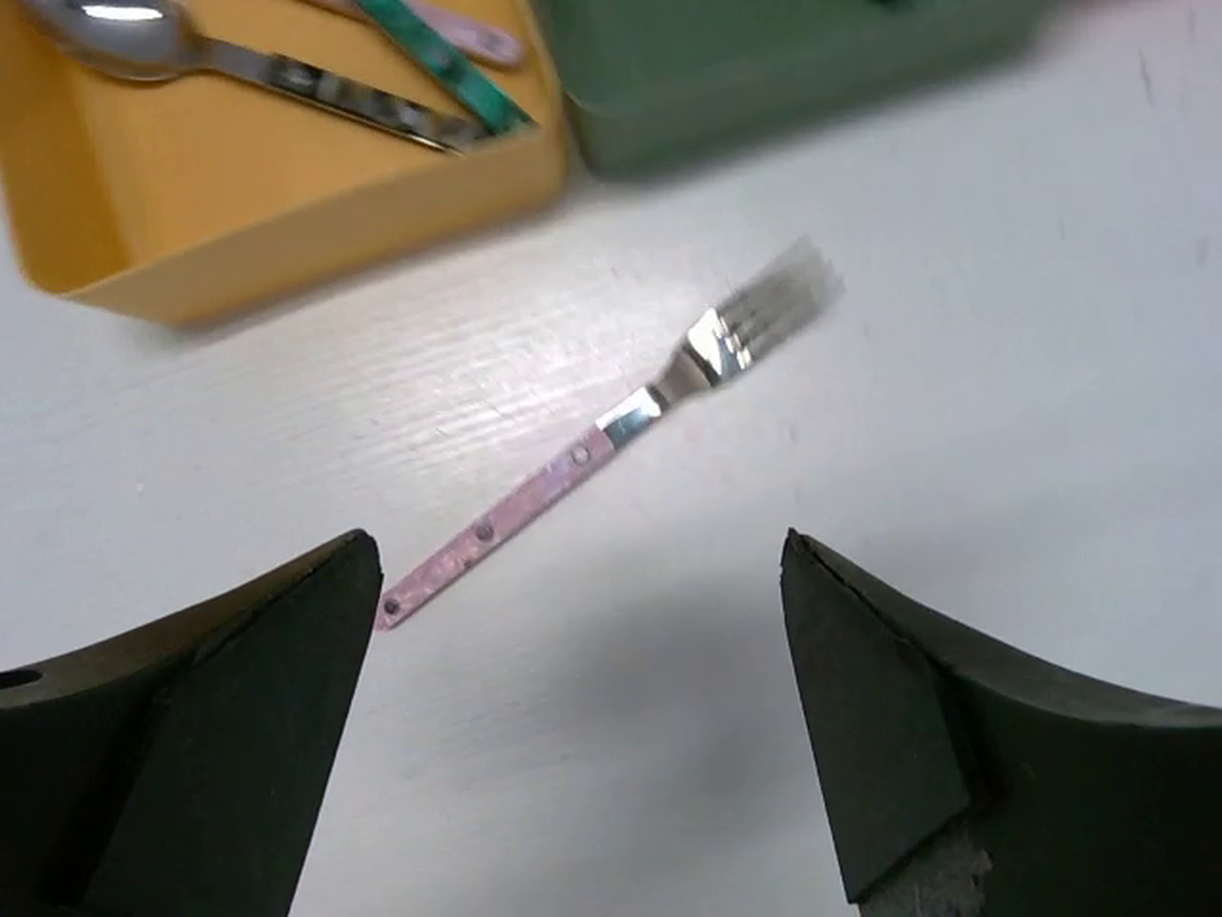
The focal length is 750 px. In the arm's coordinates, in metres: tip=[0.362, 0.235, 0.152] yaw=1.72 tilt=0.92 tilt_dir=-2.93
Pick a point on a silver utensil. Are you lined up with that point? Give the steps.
Silver utensil: pixel (134, 39)
Spot straight below the gripper: (626, 525)
Gap right in the picture ~ -0.186 m
Gap up in the picture ~ 0.183 m
Picture right, in the arm's axes = (cos(yaw), sin(yaw)) = (cos(1.72), sin(1.72)) = (-0.149, 0.989)
Picture up, in the arm's axes = (-sin(yaw), cos(yaw)) = (-0.989, -0.149)
Move = gap right * picture right + gap up * picture up = -0.186 * (-0.149, 0.989) + 0.183 * (-0.989, -0.149) = (-0.153, -0.211) m
Target = tip + move = (0.362, 0.235) + (-0.153, -0.211) = (0.209, 0.024) m
Length of the move = sqrt((-0.153)**2 + (-0.211)**2) = 0.261 m
Lined up (within 0.02 m)? 0.261 >= 0.02, so no
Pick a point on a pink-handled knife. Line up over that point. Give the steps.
Pink-handled knife: pixel (485, 42)
Spot straight below the gripper: (626, 525)
Gap right in the picture ~ -0.054 m
Gap up in the picture ~ 0.182 m
Picture right, in the arm's axes = (cos(yaw), sin(yaw)) = (cos(1.72), sin(1.72)) = (-0.149, 0.989)
Picture up, in the arm's axes = (-sin(yaw), cos(yaw)) = (-0.989, -0.149)
Move = gap right * picture right + gap up * picture up = -0.054 * (-0.149, 0.989) + 0.182 * (-0.989, -0.149) = (-0.172, -0.081) m
Target = tip + move = (0.362, 0.235) + (-0.172, -0.081) = (0.190, 0.154) m
Length of the move = sqrt((-0.172)**2 + (-0.081)**2) = 0.190 m
Lined up already (within 0.02 m)? 0.190 >= 0.02, so no
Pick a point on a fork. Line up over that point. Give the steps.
Fork: pixel (799, 285)
Spot straight below the gripper: (626, 525)
Gap right in the picture ~ 0.064 m
Gap up in the picture ~ 0.091 m
Picture right, in the arm's axes = (cos(yaw), sin(yaw)) = (cos(1.72), sin(1.72)) = (-0.149, 0.989)
Picture up, in the arm's axes = (-sin(yaw), cos(yaw)) = (-0.989, -0.149)
Move = gap right * picture right + gap up * picture up = 0.064 * (-0.149, 0.989) + 0.091 * (-0.989, -0.149) = (-0.100, 0.050) m
Target = tip + move = (0.362, 0.235) + (-0.100, 0.050) = (0.262, 0.285) m
Length of the move = sqrt((-0.100)**2 + 0.050**2) = 0.112 m
Lined up already (within 0.02 m)? 0.112 >= 0.02, so no
